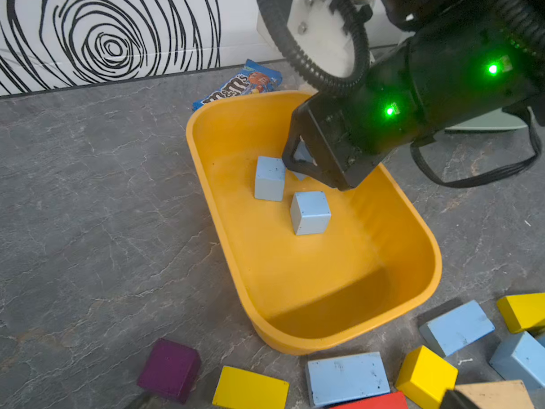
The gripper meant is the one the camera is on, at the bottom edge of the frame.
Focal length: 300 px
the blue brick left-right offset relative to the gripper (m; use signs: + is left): -0.036
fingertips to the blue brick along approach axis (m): 0.093
